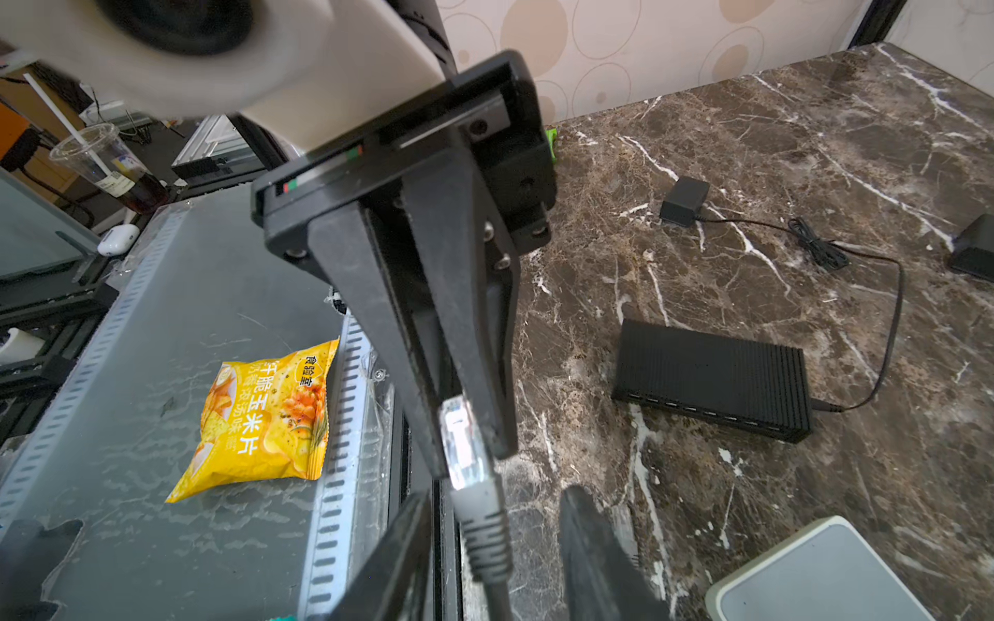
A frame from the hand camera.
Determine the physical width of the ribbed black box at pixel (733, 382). 6.9 cm
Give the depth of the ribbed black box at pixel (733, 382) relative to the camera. 28.1 cm
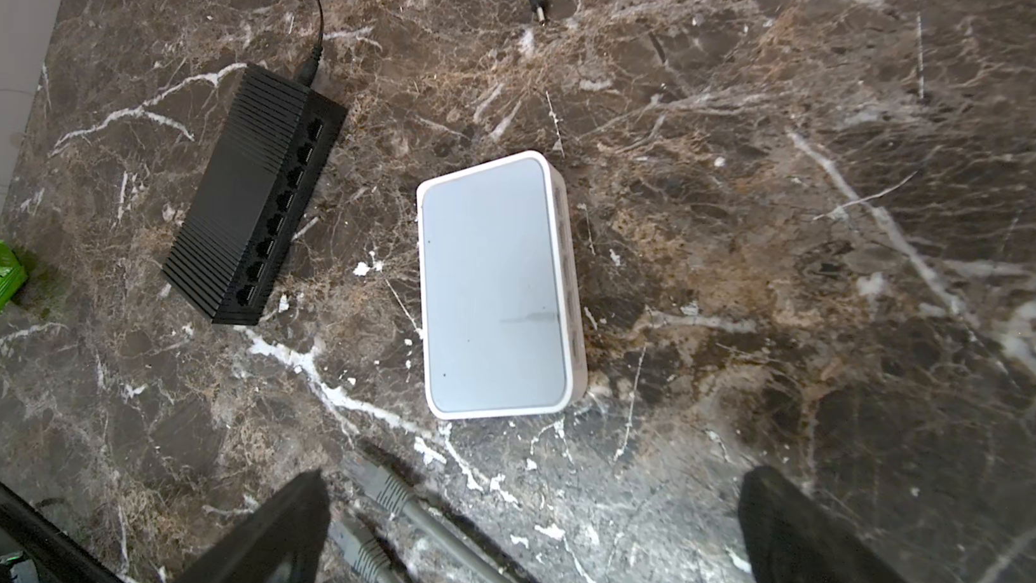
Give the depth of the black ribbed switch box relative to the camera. 25.4 cm
